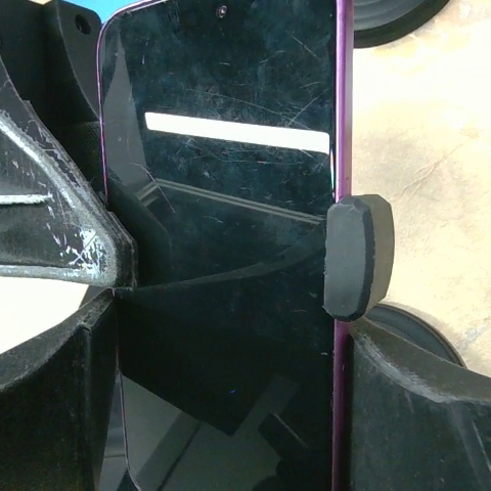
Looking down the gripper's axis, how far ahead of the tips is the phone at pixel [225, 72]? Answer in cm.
About 1.5cm.
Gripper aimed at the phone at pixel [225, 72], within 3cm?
No.
